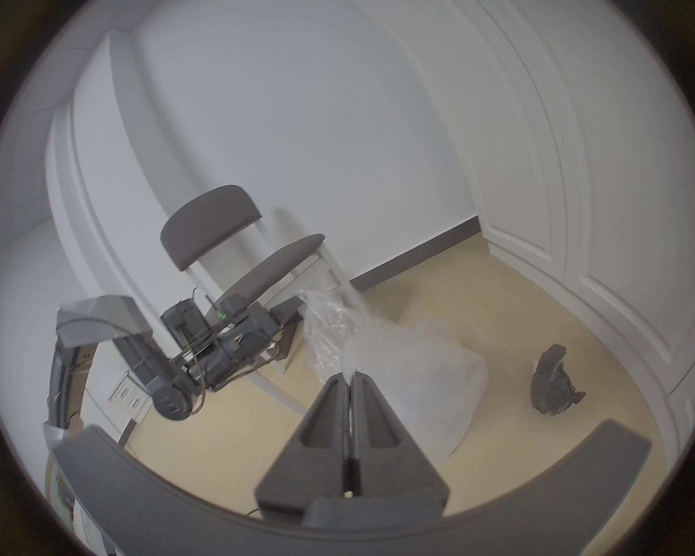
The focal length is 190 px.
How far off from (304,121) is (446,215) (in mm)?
780

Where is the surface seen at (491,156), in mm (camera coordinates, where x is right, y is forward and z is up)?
(397, 376, 337)

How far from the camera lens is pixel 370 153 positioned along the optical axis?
2.320 feet

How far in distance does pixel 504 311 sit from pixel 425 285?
14.01 inches

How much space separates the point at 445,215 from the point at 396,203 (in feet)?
0.845

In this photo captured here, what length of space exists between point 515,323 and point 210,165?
1380 mm

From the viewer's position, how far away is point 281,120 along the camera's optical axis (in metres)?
0.636

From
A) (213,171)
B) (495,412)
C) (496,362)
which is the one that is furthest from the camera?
(213,171)

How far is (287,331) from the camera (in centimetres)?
99.8

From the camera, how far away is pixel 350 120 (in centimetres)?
64.1

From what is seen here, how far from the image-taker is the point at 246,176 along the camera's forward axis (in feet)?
2.455

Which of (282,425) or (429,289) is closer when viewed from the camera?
(282,425)

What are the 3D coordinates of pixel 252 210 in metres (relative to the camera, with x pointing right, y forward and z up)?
(-0.379, 0.675, 0.274)

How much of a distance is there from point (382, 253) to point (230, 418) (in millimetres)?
1107

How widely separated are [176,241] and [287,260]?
50.0 cm

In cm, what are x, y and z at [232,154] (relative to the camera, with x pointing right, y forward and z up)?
(-54.1, 69.5, 58.8)

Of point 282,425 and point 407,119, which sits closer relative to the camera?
point 282,425

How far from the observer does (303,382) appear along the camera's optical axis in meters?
0.682

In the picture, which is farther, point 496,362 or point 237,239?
point 237,239

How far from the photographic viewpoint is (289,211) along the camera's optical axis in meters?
0.830

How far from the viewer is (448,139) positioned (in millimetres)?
653

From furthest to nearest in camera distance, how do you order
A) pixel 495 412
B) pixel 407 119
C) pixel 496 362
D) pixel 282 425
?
pixel 407 119
pixel 282 425
pixel 496 362
pixel 495 412

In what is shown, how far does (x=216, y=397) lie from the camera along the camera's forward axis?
0.861 meters
